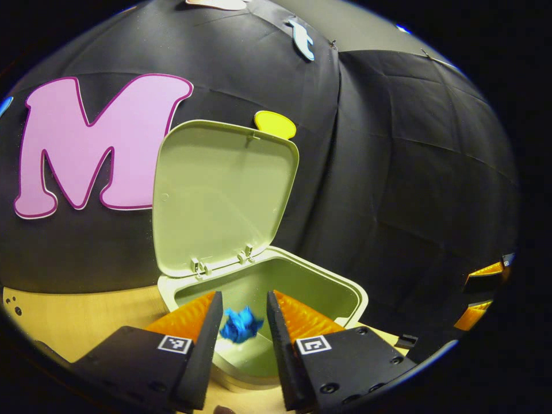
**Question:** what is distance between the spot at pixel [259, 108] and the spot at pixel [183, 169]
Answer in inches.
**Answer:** distance from the spot at pixel [259, 108] to the spot at pixel [183, 169] is roughly 14.4 inches

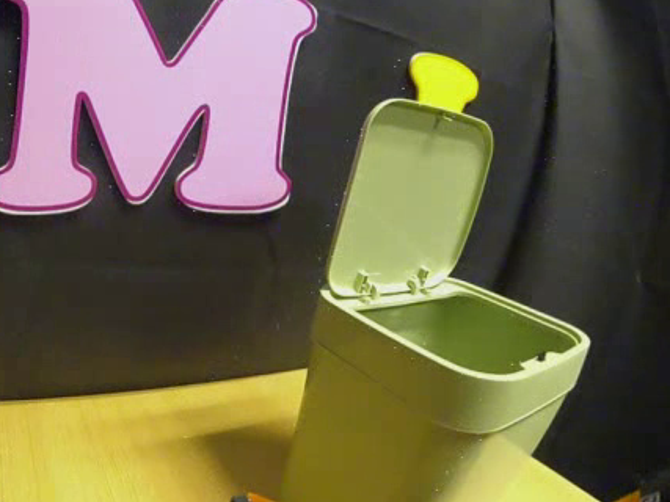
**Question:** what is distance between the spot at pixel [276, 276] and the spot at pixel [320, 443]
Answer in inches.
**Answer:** distance from the spot at pixel [276, 276] to the spot at pixel [320, 443] is roughly 11.8 inches

